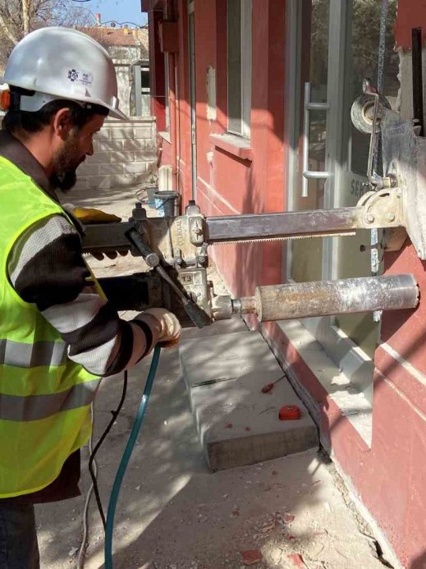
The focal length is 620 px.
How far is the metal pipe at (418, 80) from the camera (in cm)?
194.6
